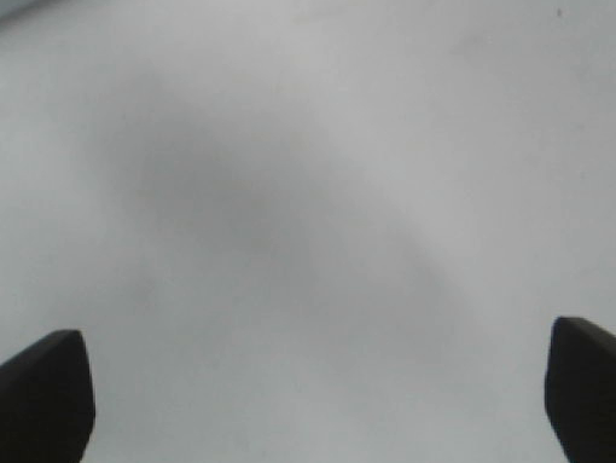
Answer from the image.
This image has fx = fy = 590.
[request] Can you estimate how far pixel (15, 102) is from pixel (129, 288)? Answer in metres.
[reply] roughly 0.082m
[request] If I drew a straight line from pixel (150, 237) to pixel (588, 337), how long would it be? Answer in metres.
[reply] roughly 0.162m
[request] What distance separates pixel (15, 102) from the camera? Answer in metres.
[reply] roughly 0.226m
[request] Pixel (588, 337) and pixel (15, 168): which one is nearer to the camera?
[reply] pixel (588, 337)
